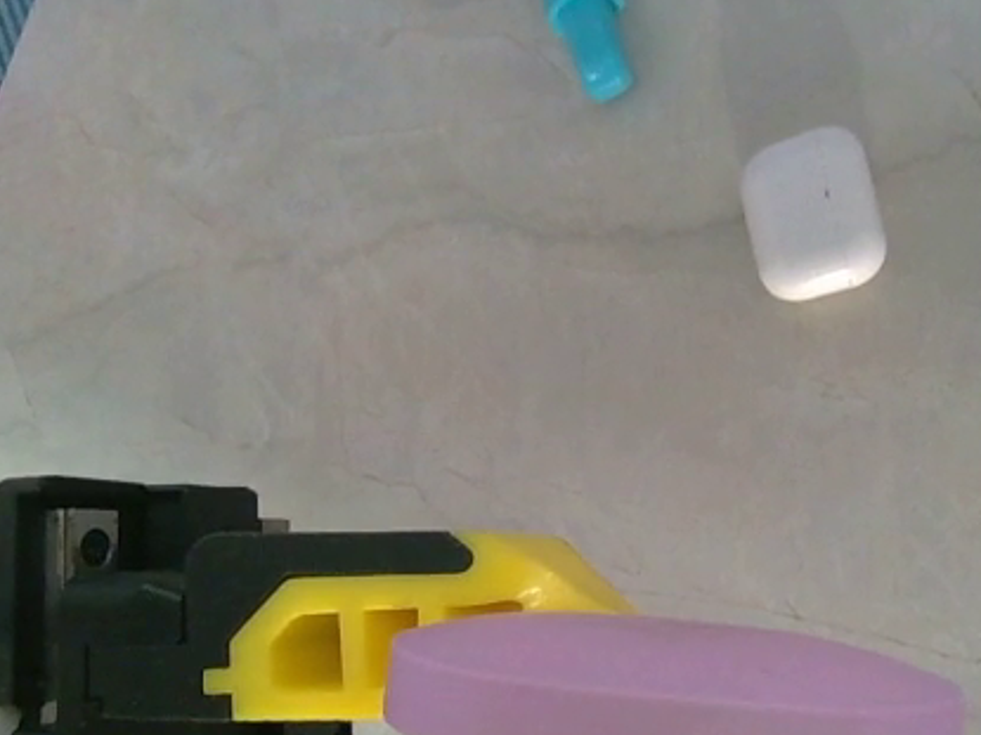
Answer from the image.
Identify the direction, left or right, in which the white case at x=816, y=213 must move to be horizontally centred in the picture.
[A] right
[B] left
Answer:
B
Given a 2.7 cm finger opening, is the white case at x=816, y=213 too wide?
[A] No
[B] Yes
Answer:
B
